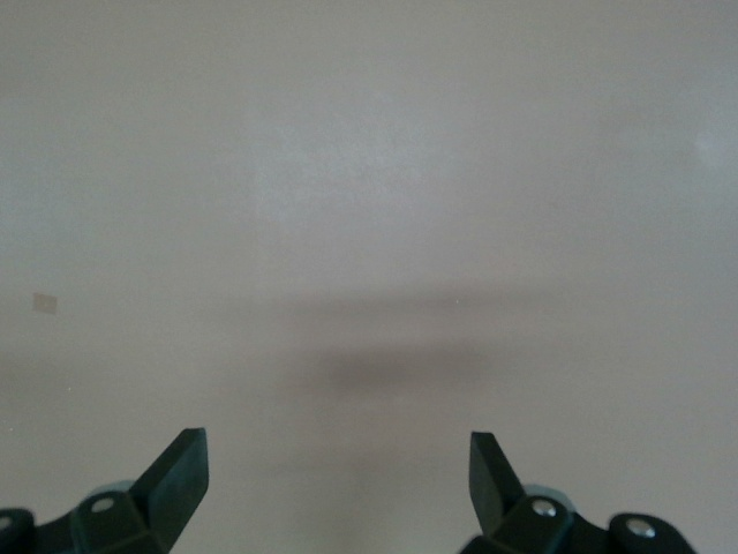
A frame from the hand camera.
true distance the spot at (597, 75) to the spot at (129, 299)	64.2 cm
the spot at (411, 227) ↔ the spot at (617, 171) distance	26.3 cm
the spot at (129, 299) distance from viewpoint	56.7 cm
